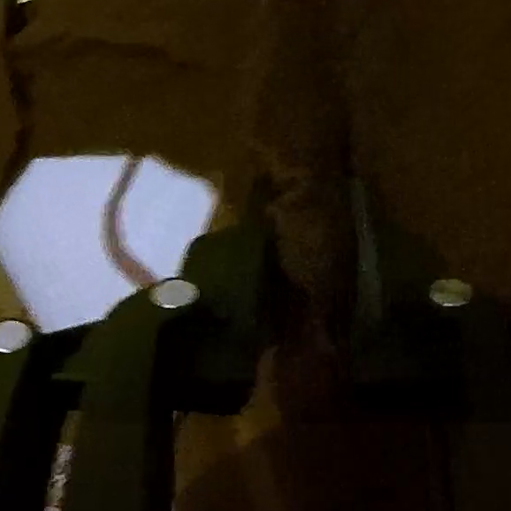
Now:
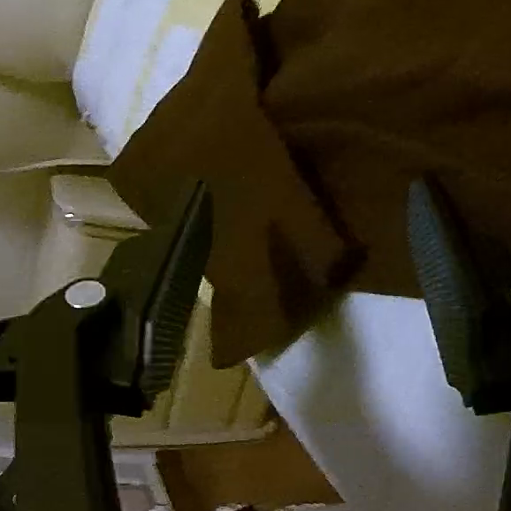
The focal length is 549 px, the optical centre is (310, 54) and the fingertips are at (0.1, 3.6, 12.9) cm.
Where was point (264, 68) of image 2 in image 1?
[9, 30]
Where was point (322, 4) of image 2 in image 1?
out of view
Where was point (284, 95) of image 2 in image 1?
[15, 45]
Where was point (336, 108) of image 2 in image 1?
[34, 52]
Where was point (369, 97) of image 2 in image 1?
[52, 51]
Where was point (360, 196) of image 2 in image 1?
[43, 102]
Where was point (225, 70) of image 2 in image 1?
out of view
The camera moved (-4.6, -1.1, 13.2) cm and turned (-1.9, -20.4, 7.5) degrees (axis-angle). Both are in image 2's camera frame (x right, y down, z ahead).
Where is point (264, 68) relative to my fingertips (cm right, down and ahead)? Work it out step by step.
Match in image 1: (9, 30)
Lens distortion: too large to triangulate
Depth by eye ≈ 17.0 cm
Right of the camera = (x − centre x) × depth ÷ focal length = (264 − 310) × 17.0 ÷ 549 = -1.4 cm
Down from the camera = (y − centre y) × depth ÷ focal length = (68 − 54) × 17.0 ÷ 549 = 0.4 cm
Offset = (right, down, depth) − fingertips = (-1.4, 0.4, 17.0) − (0.1, 3.6, 12.9) = (-1.5, -3.2, 4.1) cm
If I closed now, would that point be between the fingertips? no
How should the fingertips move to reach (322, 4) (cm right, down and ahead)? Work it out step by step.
Match in image 1: out of view, so can't triangulate
Depth by eye ≈ 15.9 cm
Right of the camera = (x − centre x) × depth ÷ focal length = (322 − 310) × 15.9 ÷ 549 = 0.3 cm
Down from the camera = (y − centre y) × depth ÷ focal length = (4 − 54) × 15.9 ÷ 549 = -1.4 cm
Offset = (right, down, depth) − fingertips = (0.3, -1.4, 15.9) − (0.1, 3.6, 12.9) = (0.2, -5.0, 3.0) cm
If I closed now, would that point be between the fingertips? no
